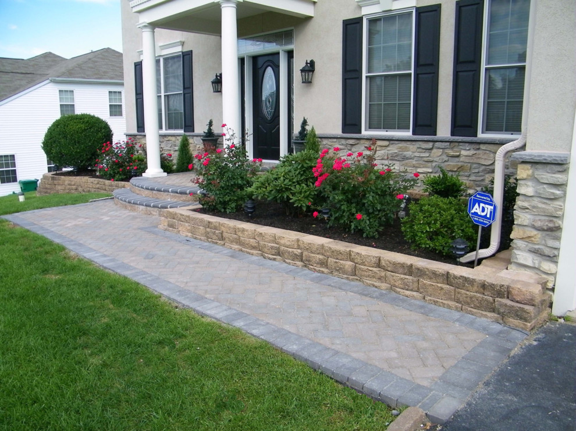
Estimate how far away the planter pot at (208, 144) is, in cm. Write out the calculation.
Edge pixels: (202, 144), (217, 144)
True size ≈ 33.7 cm
Apparent size = 217 − 202 = 15 px
Focal length ≈ 490 px
Distance = focal length × true size ÷ apparent size = 490 × 33.7 ÷ 15 = 1100.9 cm
